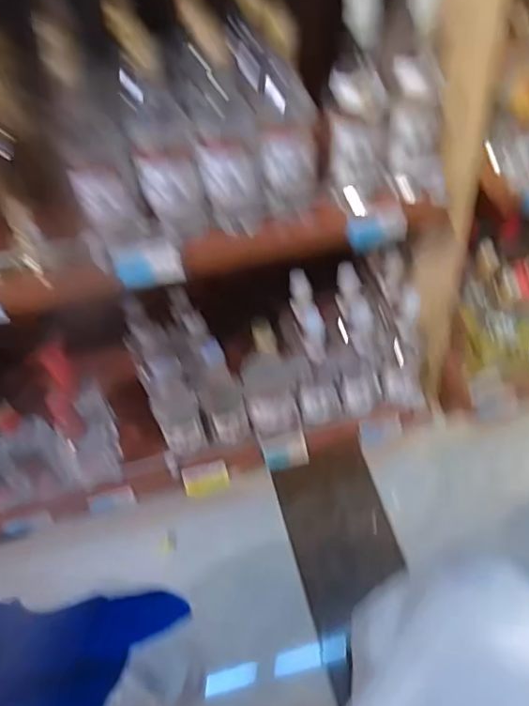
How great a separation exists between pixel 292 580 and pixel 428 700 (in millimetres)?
609

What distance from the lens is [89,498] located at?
40.80 inches

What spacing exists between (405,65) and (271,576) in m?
0.845

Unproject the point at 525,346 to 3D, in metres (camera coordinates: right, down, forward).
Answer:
(0.502, -0.011, 1.048)

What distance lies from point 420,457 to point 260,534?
41.7 centimetres

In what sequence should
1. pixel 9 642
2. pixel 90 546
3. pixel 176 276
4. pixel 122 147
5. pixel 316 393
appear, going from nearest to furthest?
1. pixel 9 642
2. pixel 122 147
3. pixel 176 276
4. pixel 316 393
5. pixel 90 546

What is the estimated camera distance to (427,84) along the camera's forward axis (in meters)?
0.707

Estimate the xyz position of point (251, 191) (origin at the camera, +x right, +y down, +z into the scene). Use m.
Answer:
(-0.016, -0.212, 0.729)

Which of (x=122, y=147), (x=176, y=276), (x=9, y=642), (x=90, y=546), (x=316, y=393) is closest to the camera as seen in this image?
(x=9, y=642)

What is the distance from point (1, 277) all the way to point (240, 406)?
43.8 cm

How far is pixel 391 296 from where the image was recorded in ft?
3.310

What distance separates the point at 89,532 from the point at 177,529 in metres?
0.194

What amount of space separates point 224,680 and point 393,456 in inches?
22.49

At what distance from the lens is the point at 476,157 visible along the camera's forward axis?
2.787ft

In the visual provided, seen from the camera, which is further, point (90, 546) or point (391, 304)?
point (90, 546)

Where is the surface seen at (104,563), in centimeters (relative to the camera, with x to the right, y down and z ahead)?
(-33.8, 44.6, 115.7)

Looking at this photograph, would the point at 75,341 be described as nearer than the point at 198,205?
No

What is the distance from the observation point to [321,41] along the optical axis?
0.810 metres

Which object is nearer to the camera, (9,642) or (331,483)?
(9,642)

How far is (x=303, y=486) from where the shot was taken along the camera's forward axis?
1161 millimetres

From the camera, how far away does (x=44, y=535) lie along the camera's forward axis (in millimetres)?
1170

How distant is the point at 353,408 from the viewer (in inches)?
40.99

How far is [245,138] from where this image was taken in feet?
2.319
